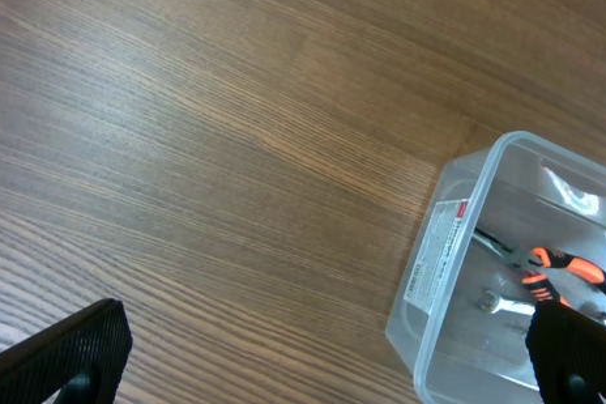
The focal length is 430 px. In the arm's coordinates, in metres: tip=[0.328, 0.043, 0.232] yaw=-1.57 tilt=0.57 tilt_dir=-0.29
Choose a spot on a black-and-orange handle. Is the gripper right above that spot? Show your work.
Black-and-orange handle: at (554, 259)
Spot straight below the gripper: (274, 237)
Error right in the image ≈ 0.239 m
Error up in the image ≈ -0.018 m
Image right, in the arm's axes = (cos(yaw), sin(yaw)) = (cos(-1.57), sin(-1.57)) = (0.001, -1.000)
Image up, in the arm's axes = (-sin(yaw), cos(yaw)) = (1.000, 0.001)
Move = error right × image right + error up × image up = 0.239 × (0.001, -1.000) + (-0.018) × (1.000, 0.001) = (-0.018, -0.239) m
New position = tip + move = (0.328, 0.043) + (-0.018, -0.239) = (0.310, -0.196) m
Length of the move = √((-0.018)² + (-0.239)²) = 0.240 m
Lined up (within 0.02 m)? 0.240 ≥ 0.02, so no
